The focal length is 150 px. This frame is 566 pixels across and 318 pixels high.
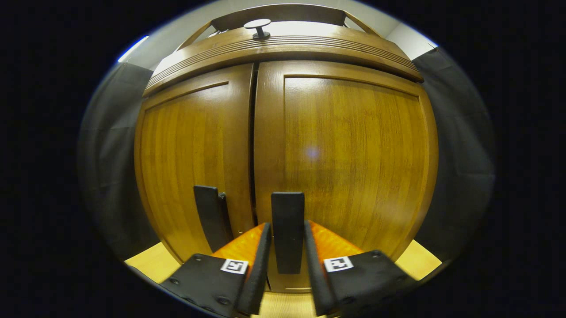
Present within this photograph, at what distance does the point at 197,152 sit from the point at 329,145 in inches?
6.44

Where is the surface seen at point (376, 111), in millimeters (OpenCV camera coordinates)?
(112, -71, 134)

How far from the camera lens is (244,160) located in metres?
0.155

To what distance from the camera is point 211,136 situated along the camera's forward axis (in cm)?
15.7

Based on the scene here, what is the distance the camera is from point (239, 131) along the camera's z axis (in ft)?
0.503

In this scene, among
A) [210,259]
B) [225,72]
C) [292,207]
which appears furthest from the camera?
[225,72]

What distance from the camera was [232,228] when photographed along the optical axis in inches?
6.52

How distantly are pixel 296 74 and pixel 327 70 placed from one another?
0.040m

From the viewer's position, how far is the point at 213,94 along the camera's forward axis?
0.151 m

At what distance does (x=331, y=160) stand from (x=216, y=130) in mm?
140

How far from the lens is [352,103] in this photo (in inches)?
5.37

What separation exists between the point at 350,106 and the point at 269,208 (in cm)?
16.4

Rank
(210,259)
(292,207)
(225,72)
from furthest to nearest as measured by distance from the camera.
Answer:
1. (225,72)
2. (292,207)
3. (210,259)

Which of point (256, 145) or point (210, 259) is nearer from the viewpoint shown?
point (210, 259)

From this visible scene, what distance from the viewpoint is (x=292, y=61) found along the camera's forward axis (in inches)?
5.36

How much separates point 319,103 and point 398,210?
0.198 metres

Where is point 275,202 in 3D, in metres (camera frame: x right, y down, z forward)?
(-0.008, 0.042, 0.127)

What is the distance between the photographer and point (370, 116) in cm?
13.6

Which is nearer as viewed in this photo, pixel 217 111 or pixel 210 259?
pixel 210 259

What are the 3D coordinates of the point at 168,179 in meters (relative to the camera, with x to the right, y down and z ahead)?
(-0.186, 0.030, 0.170)

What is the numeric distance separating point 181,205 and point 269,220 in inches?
5.76

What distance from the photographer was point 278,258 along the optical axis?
128 mm
